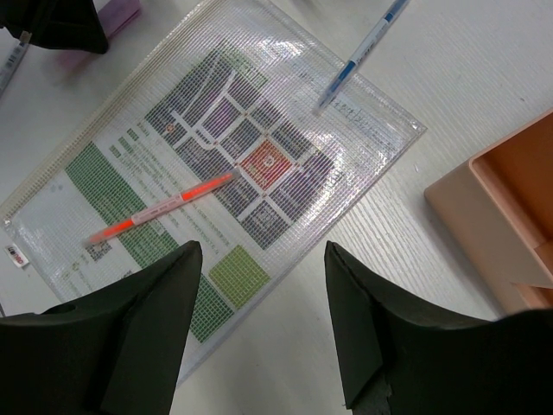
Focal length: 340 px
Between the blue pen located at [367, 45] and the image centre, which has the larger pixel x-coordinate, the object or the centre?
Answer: the object
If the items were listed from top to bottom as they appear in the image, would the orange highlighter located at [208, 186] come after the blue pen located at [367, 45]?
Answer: yes
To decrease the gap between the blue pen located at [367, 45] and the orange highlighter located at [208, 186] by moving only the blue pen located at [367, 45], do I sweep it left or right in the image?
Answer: left
